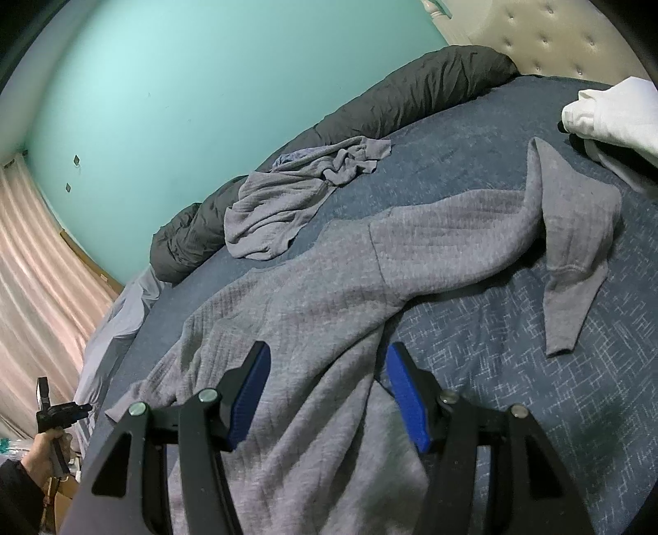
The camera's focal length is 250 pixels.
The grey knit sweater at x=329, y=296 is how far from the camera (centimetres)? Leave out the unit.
28.7
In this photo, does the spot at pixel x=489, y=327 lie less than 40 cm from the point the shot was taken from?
Yes.
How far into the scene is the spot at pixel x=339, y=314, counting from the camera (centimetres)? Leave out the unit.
27.0
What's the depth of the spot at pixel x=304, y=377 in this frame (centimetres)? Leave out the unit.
22.5
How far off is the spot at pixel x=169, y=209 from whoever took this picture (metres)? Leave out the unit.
1.212
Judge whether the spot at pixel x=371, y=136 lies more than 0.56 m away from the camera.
Yes.
